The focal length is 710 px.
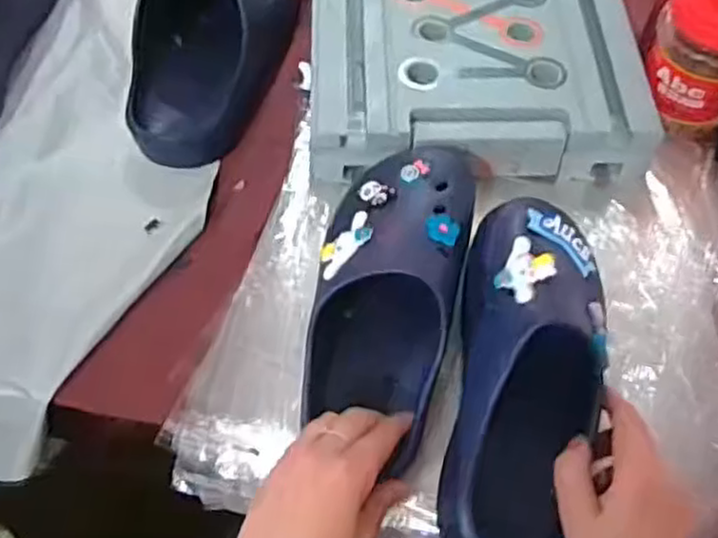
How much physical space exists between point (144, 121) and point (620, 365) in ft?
1.507

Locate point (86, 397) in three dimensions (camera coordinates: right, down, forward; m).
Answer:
(-0.203, 0.098, 0.565)

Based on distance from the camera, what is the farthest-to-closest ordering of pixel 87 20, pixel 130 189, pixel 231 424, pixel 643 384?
pixel 87 20
pixel 130 189
pixel 231 424
pixel 643 384

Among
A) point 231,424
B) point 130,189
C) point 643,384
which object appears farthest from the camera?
point 130,189

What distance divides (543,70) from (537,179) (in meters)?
0.096

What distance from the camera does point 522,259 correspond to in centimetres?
47.1

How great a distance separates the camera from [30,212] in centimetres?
66.3

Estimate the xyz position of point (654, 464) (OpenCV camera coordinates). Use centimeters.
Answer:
(17.5, 11.5, 39.7)

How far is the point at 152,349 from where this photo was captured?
58.2cm

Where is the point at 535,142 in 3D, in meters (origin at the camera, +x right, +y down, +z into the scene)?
(0.152, -0.109, 0.603)

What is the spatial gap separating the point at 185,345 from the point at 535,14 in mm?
440

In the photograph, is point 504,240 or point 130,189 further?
point 130,189

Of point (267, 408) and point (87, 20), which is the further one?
point (87, 20)

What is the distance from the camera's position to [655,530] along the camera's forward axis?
38.0 centimetres

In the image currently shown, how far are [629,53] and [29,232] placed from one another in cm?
55.3

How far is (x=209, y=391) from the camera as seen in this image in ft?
1.793

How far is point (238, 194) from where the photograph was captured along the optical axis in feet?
2.146

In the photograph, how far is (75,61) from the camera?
75.3 cm

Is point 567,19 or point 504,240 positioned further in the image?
point 567,19

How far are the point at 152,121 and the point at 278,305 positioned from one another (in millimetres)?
218

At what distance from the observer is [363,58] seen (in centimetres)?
64.2

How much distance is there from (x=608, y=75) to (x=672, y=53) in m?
0.075

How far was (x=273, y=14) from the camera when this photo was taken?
72.3cm
